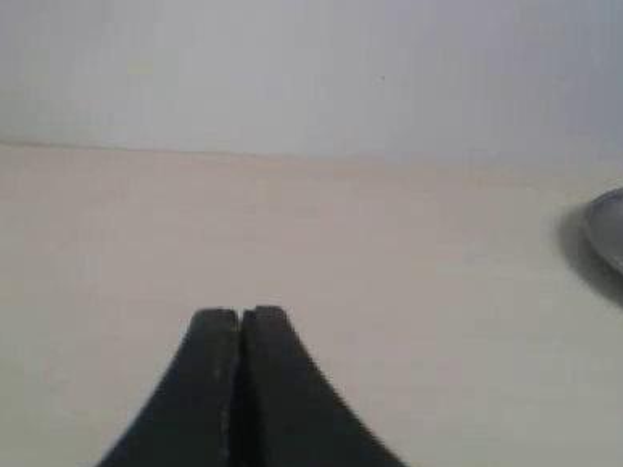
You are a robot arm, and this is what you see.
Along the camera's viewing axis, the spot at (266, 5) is 633 mm out.
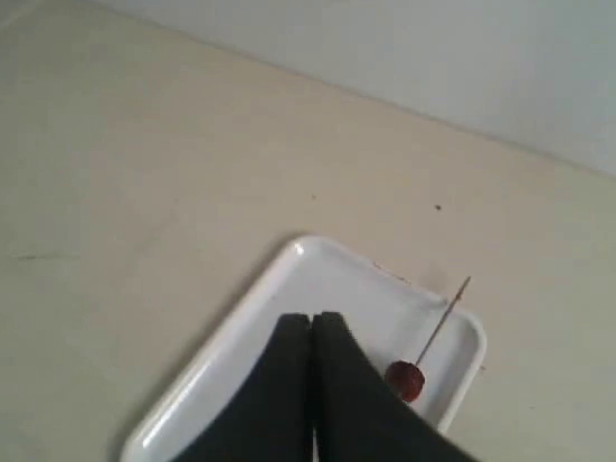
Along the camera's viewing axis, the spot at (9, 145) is 625 mm out.
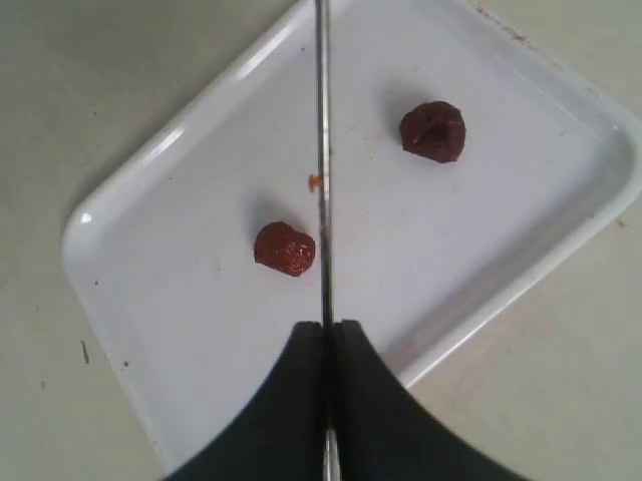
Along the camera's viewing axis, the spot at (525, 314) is 207 mm out.
